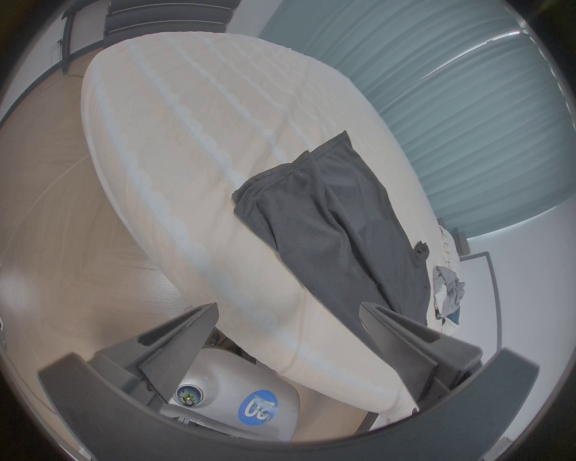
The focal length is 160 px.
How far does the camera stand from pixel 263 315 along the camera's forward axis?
134 mm

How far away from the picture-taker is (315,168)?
0.211 m

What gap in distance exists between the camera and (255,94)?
0.203 m

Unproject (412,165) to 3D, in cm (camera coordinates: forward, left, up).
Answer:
(119.3, -121.3, 63.6)

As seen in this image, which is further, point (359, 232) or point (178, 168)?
point (359, 232)

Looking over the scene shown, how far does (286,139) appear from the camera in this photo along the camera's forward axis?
0.209 metres

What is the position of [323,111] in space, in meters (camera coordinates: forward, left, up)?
(0.315, -0.088, 0.288)

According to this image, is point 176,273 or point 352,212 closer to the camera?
point 176,273

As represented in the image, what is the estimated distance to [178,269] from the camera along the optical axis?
0.117 meters

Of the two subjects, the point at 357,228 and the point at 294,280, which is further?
the point at 357,228

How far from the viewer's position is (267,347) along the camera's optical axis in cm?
13.8

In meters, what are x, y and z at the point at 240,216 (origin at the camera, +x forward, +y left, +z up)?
(0.139, 0.043, 0.013)

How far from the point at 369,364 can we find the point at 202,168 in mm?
350

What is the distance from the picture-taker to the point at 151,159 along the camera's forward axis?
0.361 ft

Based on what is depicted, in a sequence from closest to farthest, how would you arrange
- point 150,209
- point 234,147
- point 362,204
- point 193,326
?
point 193,326
point 150,209
point 234,147
point 362,204

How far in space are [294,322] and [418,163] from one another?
176.1 cm

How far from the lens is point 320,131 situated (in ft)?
0.882

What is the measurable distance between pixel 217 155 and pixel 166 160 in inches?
2.05

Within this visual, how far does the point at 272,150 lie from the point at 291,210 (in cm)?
8.7

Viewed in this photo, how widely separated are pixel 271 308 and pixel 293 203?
11.2 centimetres

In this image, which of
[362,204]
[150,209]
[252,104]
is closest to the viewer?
[150,209]

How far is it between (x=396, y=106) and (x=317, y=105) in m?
1.350

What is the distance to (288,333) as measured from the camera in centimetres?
14.1
